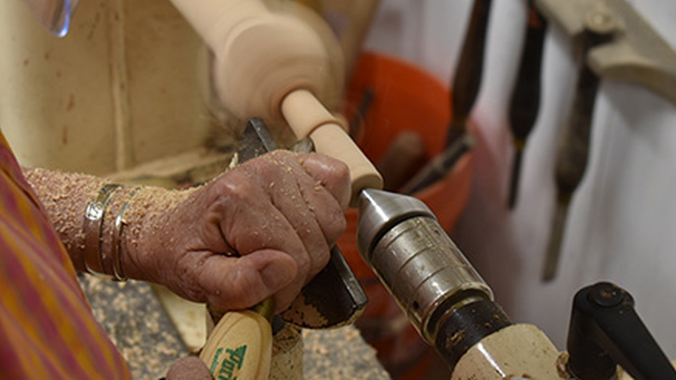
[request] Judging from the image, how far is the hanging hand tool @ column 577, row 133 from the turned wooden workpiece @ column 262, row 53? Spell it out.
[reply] sixty-three centimetres
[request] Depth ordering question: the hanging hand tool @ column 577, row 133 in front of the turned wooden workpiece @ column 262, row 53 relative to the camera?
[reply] no
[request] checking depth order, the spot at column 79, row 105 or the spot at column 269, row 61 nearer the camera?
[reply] the spot at column 269, row 61
